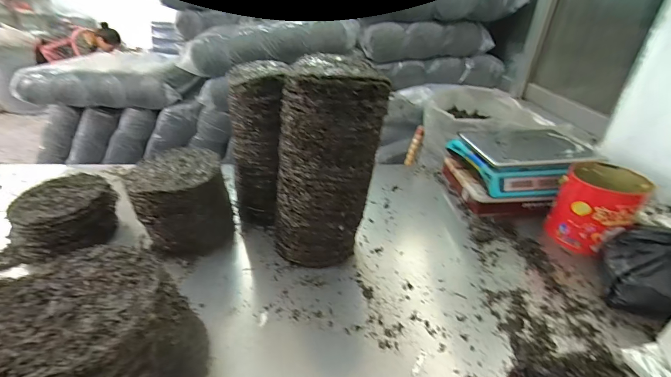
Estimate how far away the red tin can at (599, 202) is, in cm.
79.2
